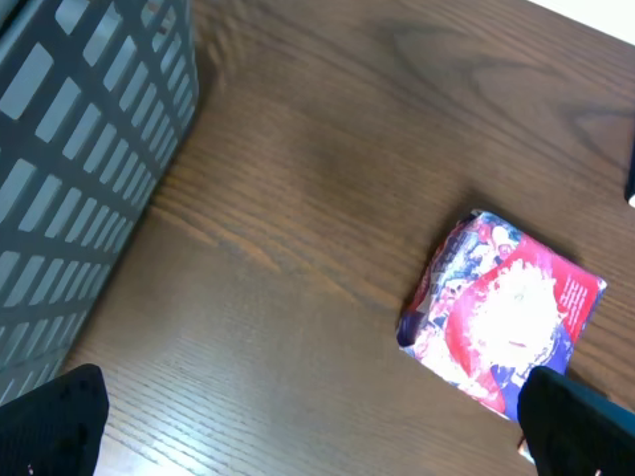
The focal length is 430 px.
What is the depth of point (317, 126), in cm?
40.3
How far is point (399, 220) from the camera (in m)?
0.40
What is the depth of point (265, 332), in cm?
37.1
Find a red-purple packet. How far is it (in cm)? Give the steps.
Position in the image: (499, 312)
Endpoints: (427, 272), (568, 358)
Apparent size = √((568 - 427)² + (358 - 272)²) = 165 px
Physical size ≈ 12.2 cm
Depth = focal length · physical size / apparent size = 430 · 12.2 / 165 = 31.8 cm
